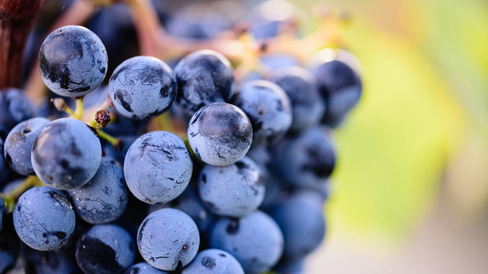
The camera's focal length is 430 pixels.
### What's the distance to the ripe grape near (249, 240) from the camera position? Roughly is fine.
~8 cm

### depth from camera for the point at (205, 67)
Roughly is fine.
~8 cm

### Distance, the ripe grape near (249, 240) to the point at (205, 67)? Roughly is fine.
~3 cm

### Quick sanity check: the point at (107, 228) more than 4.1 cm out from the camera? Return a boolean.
True

